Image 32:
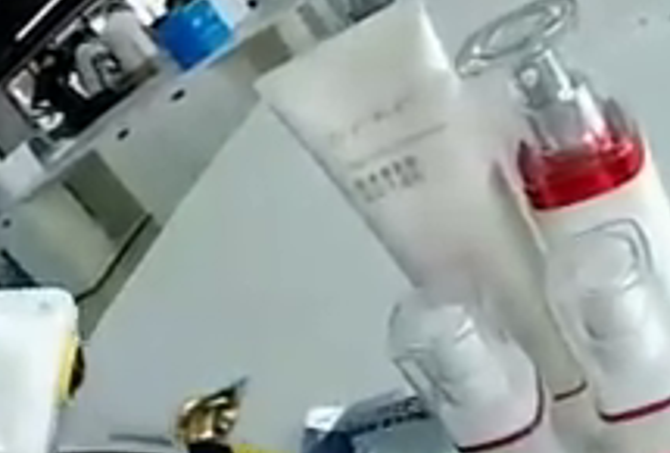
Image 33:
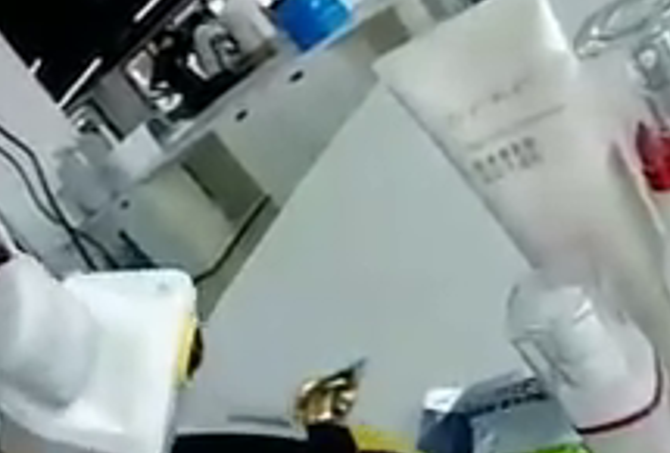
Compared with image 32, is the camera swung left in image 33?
yes
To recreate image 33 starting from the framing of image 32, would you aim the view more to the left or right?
left
